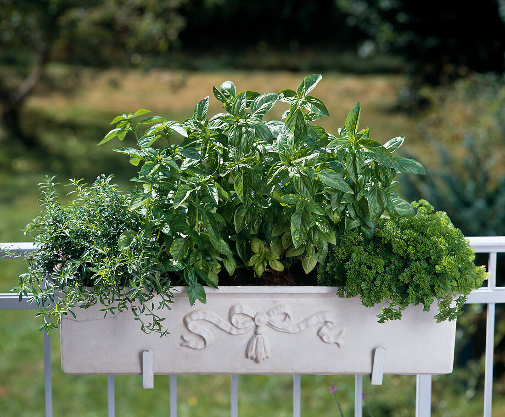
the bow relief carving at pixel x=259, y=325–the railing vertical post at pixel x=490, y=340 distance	0.56 metres
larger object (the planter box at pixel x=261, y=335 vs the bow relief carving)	The planter box
